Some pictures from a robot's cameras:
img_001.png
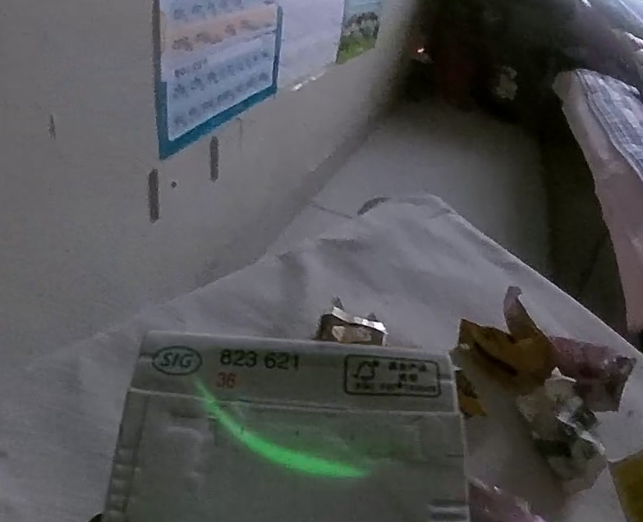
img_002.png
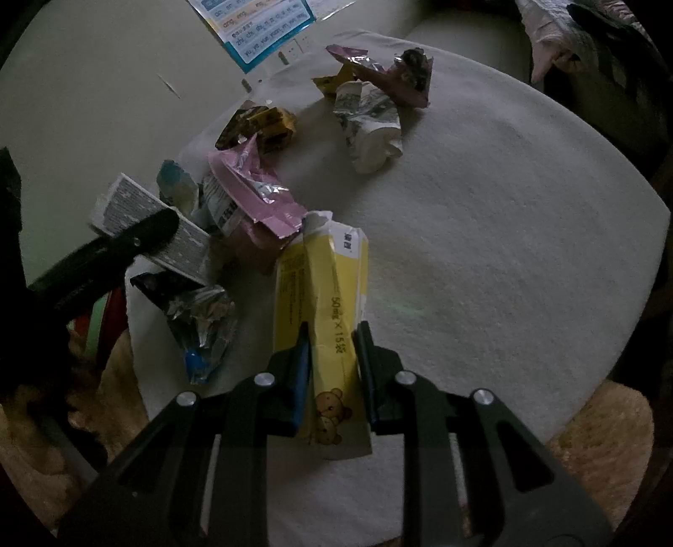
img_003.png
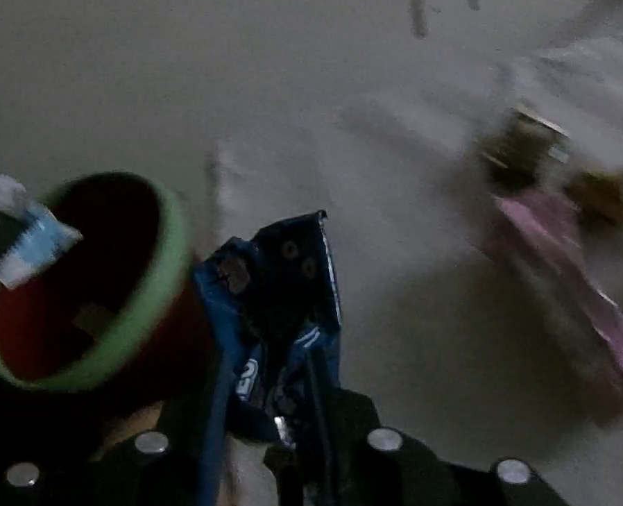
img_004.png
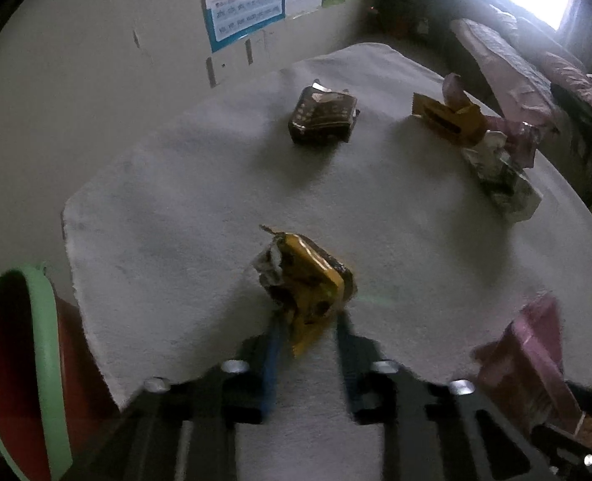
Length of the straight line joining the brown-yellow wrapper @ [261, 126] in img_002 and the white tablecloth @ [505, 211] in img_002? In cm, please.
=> 22.9 cm
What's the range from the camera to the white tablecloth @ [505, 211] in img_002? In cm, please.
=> 14.5 cm
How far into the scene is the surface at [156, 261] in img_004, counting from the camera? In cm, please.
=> 15.9 cm
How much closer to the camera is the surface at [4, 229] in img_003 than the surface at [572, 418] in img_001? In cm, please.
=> 14.9 cm
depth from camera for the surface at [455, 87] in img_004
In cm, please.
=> 18.9 cm
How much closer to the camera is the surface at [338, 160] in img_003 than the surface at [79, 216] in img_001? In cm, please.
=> 22.1 cm
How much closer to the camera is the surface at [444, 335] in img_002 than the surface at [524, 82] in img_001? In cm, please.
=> 213.7 cm
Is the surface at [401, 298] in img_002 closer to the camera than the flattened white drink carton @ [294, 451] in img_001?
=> no
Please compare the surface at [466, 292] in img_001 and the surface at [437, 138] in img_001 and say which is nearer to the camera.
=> the surface at [466, 292] in img_001
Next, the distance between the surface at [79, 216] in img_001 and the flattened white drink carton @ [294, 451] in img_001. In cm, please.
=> 59.8 cm
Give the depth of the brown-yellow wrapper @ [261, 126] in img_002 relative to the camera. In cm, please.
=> 22.5 cm
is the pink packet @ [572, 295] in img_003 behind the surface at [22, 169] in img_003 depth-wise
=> no
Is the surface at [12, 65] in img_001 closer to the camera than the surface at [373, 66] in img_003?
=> yes
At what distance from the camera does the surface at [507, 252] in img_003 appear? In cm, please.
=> 24.2 cm
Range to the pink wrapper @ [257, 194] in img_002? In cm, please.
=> 17.0 cm
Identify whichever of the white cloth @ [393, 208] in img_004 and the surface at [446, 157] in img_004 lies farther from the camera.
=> the surface at [446, 157] in img_004
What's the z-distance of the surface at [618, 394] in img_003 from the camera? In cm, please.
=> 18.2 cm
